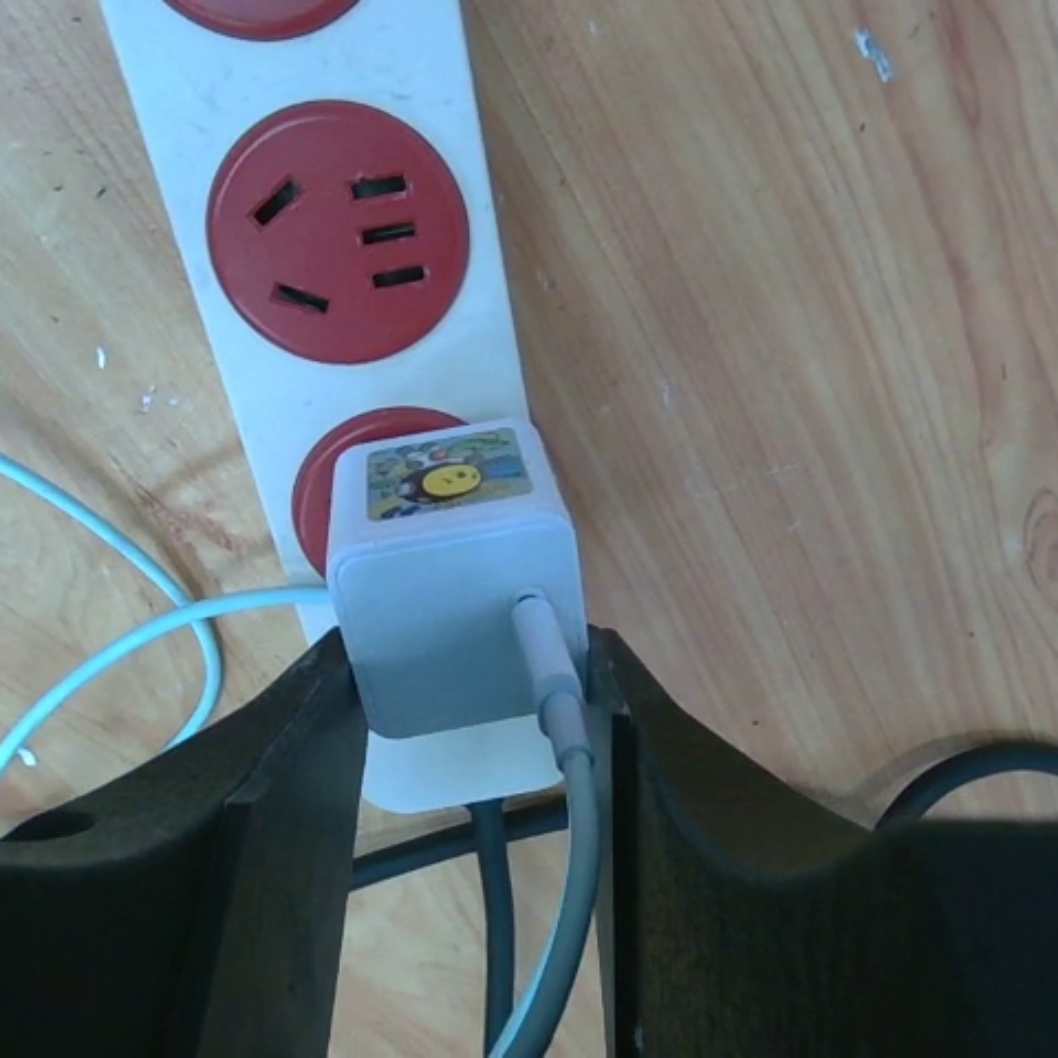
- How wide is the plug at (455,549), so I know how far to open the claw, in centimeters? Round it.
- Around 3 centimeters across.
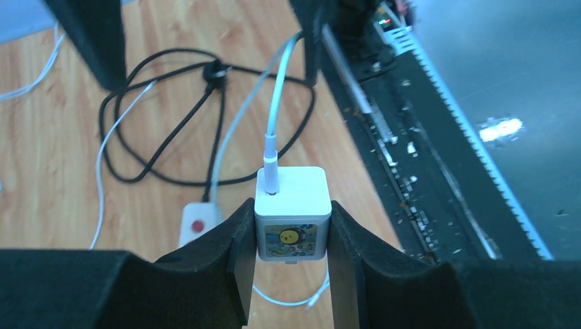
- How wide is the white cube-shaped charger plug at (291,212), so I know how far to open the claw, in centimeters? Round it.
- Around 3 centimeters across.
